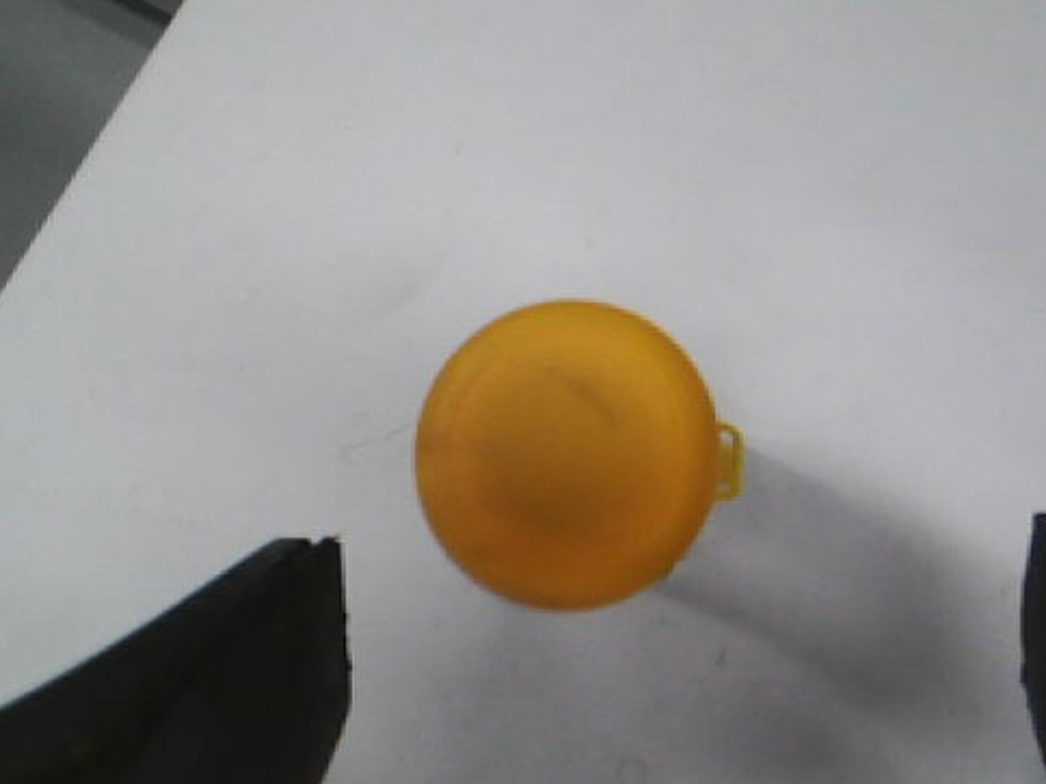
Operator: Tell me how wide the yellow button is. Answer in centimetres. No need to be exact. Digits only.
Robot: 4
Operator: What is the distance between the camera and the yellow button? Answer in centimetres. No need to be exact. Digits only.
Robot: 13
